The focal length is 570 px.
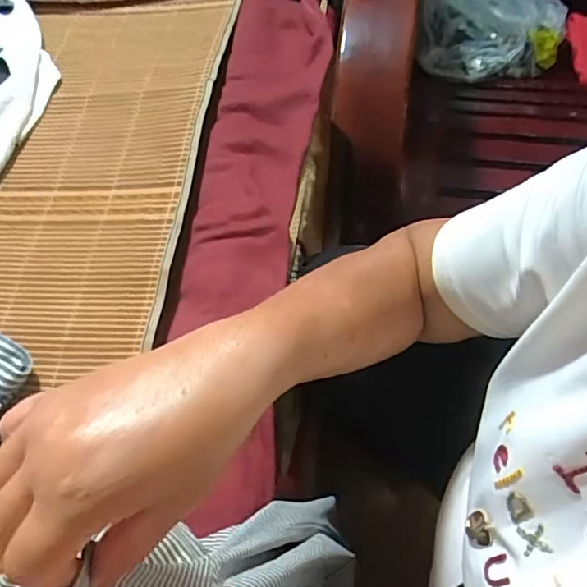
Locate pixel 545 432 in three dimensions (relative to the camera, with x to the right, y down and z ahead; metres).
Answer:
(0.133, 0.073, 0.292)

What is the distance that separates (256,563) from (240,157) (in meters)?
0.398

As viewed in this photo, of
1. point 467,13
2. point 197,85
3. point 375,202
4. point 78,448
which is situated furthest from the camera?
point 467,13

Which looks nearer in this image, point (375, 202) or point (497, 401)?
point (497, 401)

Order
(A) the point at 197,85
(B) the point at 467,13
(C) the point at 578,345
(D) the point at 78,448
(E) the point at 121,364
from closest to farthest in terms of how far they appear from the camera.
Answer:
1. (D) the point at 78,448
2. (E) the point at 121,364
3. (C) the point at 578,345
4. (A) the point at 197,85
5. (B) the point at 467,13

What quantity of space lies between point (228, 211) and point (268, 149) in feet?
0.293

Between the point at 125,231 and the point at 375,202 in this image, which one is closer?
the point at 125,231

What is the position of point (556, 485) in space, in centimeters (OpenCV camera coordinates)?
(13.6, 9.9, 28.5)

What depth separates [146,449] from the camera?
0.236 m

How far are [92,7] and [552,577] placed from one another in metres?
0.818

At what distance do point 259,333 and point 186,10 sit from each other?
2.004 ft

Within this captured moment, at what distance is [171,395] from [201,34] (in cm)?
56.6

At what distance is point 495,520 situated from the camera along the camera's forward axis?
321mm

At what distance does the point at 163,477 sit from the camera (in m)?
0.238

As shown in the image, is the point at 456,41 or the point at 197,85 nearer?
the point at 197,85

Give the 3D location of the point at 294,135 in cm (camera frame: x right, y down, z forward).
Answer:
(0.1, -17.2, 62.5)

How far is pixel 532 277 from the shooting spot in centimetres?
31.2

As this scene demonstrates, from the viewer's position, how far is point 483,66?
84.1 cm

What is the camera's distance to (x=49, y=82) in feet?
2.263

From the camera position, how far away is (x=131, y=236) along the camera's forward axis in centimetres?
56.9

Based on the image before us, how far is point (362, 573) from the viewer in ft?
2.181

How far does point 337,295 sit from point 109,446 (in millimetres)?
166

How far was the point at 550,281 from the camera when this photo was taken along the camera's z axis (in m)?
0.305
